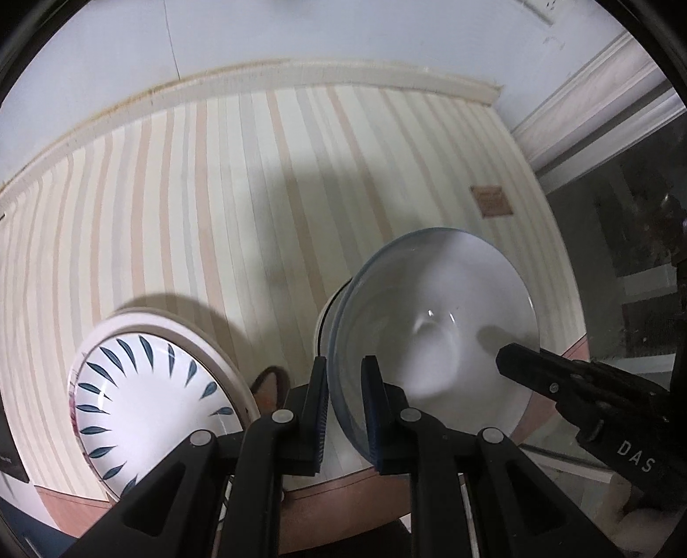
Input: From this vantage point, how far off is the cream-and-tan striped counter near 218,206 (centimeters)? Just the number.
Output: 22.4
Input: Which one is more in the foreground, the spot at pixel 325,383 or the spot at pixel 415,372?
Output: spot at pixel 325,383
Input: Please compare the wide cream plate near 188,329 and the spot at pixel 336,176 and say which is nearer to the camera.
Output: wide cream plate near 188,329
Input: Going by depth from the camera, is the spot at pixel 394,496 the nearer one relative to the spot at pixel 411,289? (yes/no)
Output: no
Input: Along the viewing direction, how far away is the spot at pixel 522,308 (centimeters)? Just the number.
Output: 14.8
